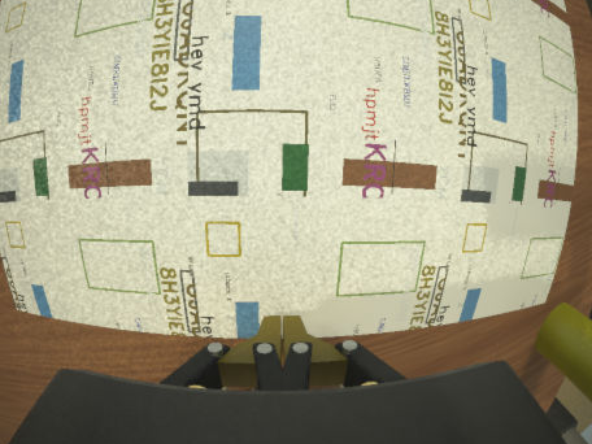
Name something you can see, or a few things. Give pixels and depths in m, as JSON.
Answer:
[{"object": "cylinder", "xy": [570, 349], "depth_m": 0.104}]

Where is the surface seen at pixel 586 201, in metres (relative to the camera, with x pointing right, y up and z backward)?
(0.174, 0.012, -0.113)

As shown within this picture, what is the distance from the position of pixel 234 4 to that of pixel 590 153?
0.198 m

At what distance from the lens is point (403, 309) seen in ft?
0.371

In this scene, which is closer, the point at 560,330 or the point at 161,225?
the point at 161,225

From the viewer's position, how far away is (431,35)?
0.085 m

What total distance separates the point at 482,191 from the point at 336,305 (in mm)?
76

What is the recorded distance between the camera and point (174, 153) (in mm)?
89

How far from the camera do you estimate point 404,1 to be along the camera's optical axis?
8.1cm

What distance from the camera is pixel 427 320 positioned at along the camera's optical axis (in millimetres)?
116

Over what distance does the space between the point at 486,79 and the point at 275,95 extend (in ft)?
0.281

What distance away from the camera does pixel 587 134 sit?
10.2 cm

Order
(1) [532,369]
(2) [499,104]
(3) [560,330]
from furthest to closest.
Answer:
(1) [532,369] → (3) [560,330] → (2) [499,104]

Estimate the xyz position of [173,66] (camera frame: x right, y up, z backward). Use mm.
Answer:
(-40, 52, -81)

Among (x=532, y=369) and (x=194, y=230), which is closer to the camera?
(x=194, y=230)

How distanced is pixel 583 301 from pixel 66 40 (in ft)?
1.095

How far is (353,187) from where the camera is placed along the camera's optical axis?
9.8cm

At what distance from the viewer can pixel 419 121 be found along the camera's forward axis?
9.4 centimetres
